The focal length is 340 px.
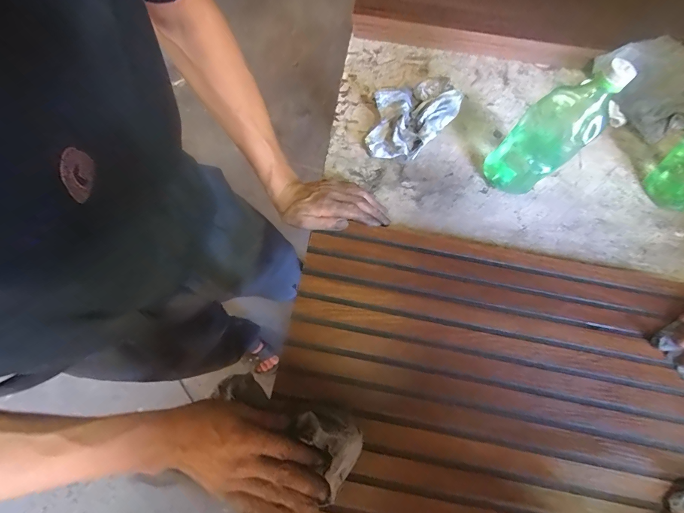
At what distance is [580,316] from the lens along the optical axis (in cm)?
45.0

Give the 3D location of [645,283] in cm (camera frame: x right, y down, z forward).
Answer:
(42.8, 3.8, 47.5)

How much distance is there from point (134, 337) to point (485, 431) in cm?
42.8

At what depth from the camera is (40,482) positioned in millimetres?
297

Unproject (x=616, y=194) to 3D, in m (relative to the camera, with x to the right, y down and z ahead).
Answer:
(0.448, -0.102, 0.550)

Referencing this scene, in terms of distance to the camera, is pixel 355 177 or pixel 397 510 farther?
pixel 355 177

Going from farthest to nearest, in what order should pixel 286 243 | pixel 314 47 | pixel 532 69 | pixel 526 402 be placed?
pixel 314 47, pixel 286 243, pixel 532 69, pixel 526 402

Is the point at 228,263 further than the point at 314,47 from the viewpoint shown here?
No

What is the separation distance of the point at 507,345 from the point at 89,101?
0.483 m

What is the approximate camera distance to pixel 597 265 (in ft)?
1.590

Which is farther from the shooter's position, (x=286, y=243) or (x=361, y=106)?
(x=286, y=243)

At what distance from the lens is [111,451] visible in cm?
31.8

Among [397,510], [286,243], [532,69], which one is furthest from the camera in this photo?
[286,243]

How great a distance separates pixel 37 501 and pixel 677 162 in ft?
5.879

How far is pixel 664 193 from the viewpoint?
1.751 ft

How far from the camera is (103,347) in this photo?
364mm

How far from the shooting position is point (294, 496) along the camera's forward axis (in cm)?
34.6

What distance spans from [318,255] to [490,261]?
24.3 cm

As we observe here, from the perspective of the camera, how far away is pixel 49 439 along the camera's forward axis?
301 mm

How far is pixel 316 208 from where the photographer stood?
1.521 ft

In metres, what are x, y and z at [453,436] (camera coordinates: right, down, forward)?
(0.130, 0.209, 0.391)

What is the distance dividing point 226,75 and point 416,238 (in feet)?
1.047

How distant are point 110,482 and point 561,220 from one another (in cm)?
142.8
